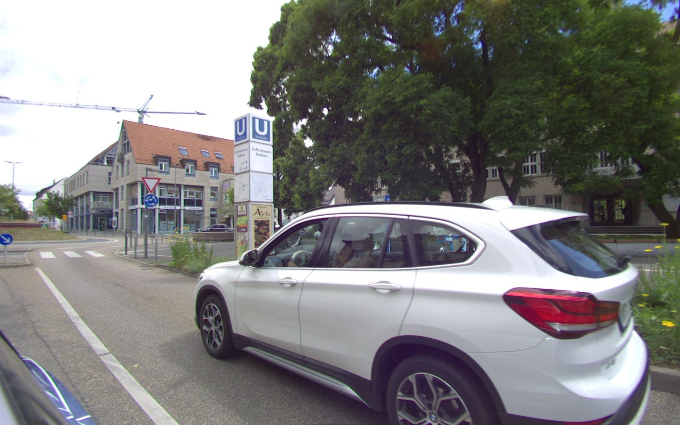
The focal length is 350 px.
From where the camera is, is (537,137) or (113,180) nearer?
(537,137)

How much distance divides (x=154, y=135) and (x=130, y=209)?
1197 centimetres

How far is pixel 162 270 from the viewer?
37.2 feet

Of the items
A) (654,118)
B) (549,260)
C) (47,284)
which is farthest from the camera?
(654,118)

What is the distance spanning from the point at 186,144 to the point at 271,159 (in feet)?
177

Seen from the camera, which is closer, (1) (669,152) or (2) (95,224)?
(1) (669,152)

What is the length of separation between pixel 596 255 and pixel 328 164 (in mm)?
15706

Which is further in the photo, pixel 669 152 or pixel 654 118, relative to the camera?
pixel 669 152

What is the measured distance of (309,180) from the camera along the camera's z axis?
1745cm

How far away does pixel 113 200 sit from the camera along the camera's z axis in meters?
61.4

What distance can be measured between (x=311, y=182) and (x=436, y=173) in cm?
625

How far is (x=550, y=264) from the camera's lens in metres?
2.93

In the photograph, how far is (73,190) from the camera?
69329mm

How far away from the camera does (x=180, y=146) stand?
56.3 m

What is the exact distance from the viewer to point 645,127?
395 inches

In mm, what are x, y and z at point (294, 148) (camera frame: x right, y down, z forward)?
(-2161, -3216, 18751)

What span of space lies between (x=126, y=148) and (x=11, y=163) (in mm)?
13404

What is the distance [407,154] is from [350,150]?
2878mm

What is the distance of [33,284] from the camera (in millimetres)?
8492

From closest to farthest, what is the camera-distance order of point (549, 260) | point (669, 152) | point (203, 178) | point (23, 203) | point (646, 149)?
1. point (549, 260)
2. point (646, 149)
3. point (669, 152)
4. point (23, 203)
5. point (203, 178)

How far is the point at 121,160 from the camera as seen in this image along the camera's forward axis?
51.9 metres

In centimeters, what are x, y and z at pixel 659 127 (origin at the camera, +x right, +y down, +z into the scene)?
(938, -235, 1020)

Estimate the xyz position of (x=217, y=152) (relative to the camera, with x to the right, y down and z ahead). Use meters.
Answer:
(-20.10, -9.86, 60.59)
